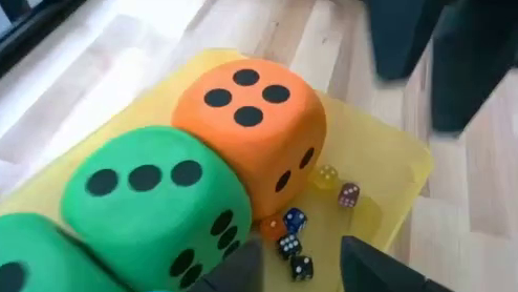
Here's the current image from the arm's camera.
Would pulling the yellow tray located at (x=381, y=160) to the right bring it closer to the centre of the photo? no
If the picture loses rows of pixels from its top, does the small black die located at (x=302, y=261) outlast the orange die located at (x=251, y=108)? yes
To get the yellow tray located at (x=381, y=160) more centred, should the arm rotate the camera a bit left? no
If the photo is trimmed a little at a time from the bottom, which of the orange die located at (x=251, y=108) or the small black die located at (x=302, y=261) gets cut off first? the small black die
